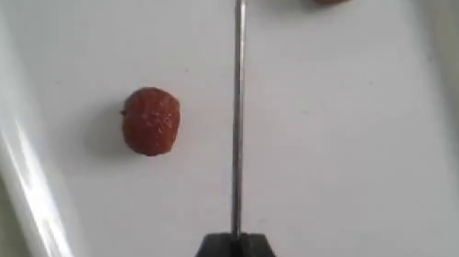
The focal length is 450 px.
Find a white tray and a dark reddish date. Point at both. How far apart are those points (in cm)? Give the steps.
White tray: pixel (385, 176), depth: about 18.7 cm
Dark reddish date: pixel (150, 112), depth: about 16.8 cm
Offset in the image plane: about 9.7 cm
Depth offset = 18.7 - 16.8 = 1.9 cm
Distance = sqrt(offset in the image plane^2 + depth offset^2) = sqrt(9.7^2 + 1.9^2) = 9.9 cm
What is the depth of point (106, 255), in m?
0.193
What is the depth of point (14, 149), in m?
0.187
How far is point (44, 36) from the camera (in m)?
0.187
